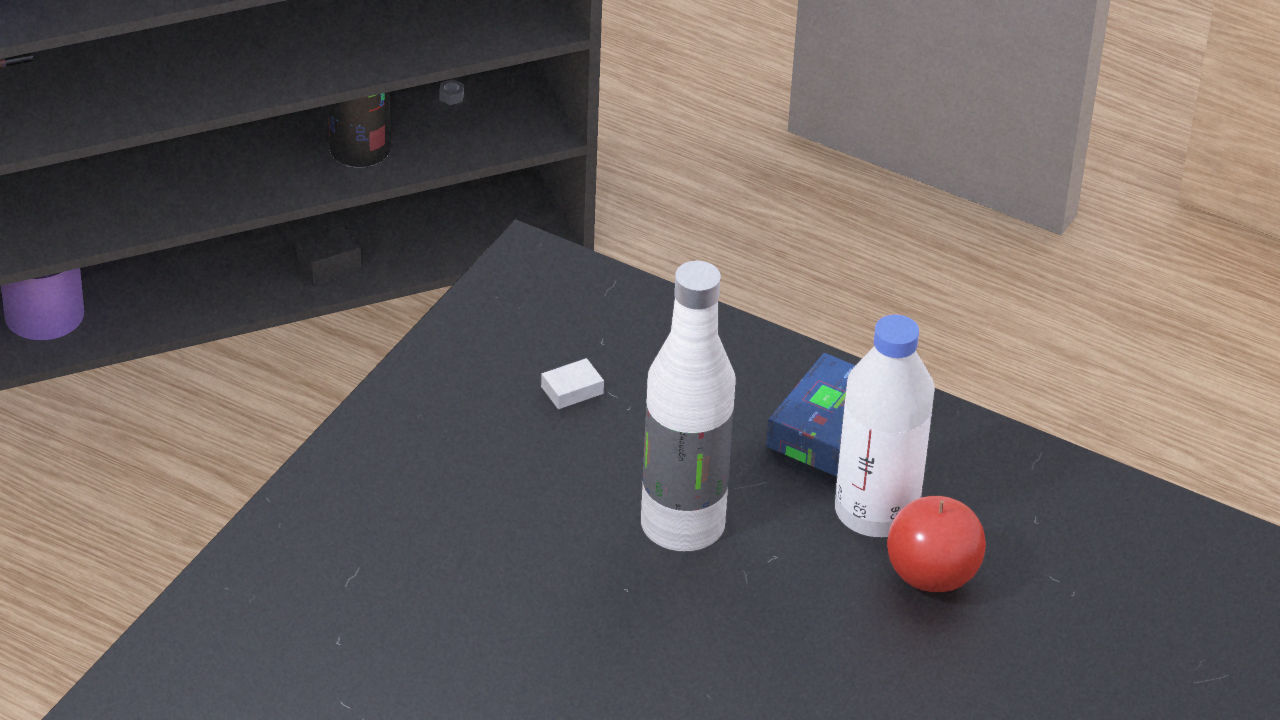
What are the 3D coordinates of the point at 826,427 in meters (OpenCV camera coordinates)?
(0.134, 0.048, 2.523)

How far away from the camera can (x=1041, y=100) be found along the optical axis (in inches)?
152.84

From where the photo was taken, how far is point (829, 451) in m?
2.52

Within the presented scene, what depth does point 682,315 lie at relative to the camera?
234.2 cm

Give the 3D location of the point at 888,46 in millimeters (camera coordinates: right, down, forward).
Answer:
(279, -352, 3949)

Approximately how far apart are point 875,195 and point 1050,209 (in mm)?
204

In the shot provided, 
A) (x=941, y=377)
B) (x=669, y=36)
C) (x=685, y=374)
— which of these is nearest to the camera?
(x=685, y=374)

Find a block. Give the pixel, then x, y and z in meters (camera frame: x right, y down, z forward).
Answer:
[572,383], at (-0.049, 0.017, 2.569)

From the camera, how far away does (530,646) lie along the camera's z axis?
239.5 cm

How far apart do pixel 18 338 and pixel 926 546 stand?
1635 mm

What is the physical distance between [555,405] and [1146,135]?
5.635ft

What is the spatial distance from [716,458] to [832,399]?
0.529ft

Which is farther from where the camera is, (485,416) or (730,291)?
(730,291)

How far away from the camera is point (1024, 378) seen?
150.04 inches

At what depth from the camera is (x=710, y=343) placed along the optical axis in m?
2.36

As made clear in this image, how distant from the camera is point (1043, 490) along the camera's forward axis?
252.4cm

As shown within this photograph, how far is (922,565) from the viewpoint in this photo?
2.41 m

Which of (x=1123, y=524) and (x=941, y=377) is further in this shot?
(x=941, y=377)
